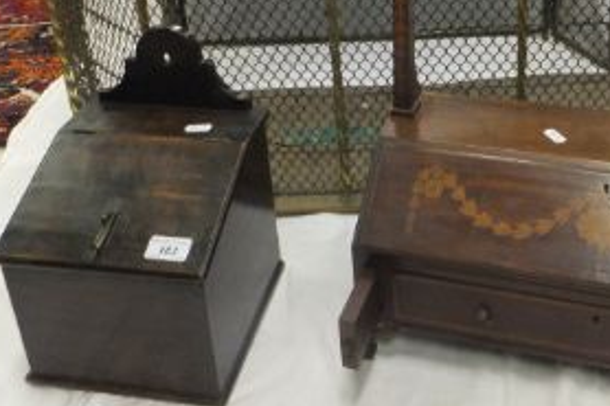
Would you say the wooden salt box at 145,235 sits under 1 m away from the camera?
=> No
The spot at 187,159 is how far from the camera?
=> About 1.28 m
how far away is the spot at 411,271 from the wooden salt box at 145,235
=> About 0.26 m
From where the camera sits, does the spot at 411,271 lie nearer than the spot at 288,156?
=> Yes
Measure the spot at 187,159 to the spot at 196,93, straight line.
=> About 0.09 m
Estimate depth: the spot at 196,93.
=> About 1.35 m
